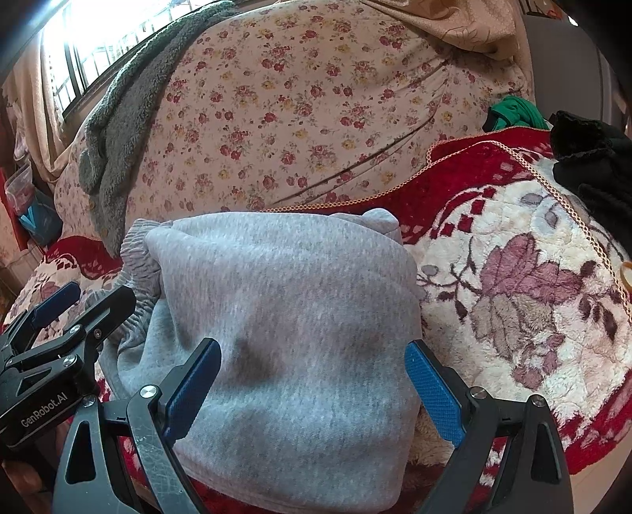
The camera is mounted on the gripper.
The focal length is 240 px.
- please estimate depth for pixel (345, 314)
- around 5.3in
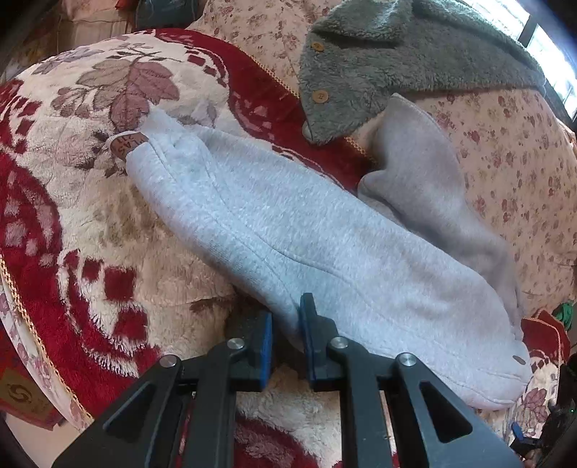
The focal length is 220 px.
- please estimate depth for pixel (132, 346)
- around 4.1in
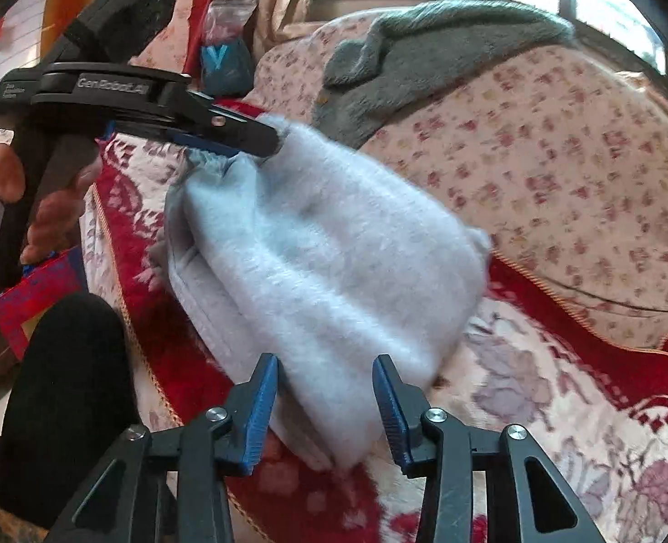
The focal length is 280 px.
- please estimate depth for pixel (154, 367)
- around 8.0in
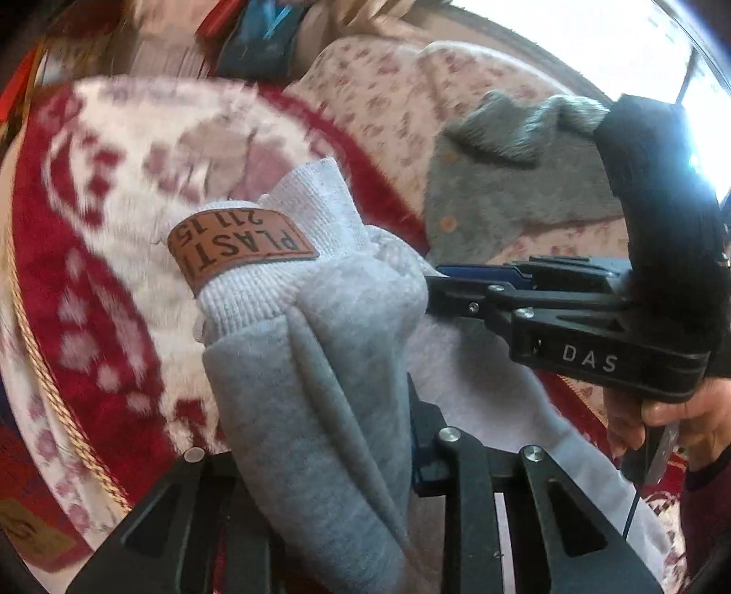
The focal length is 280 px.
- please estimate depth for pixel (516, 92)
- around 14.3in
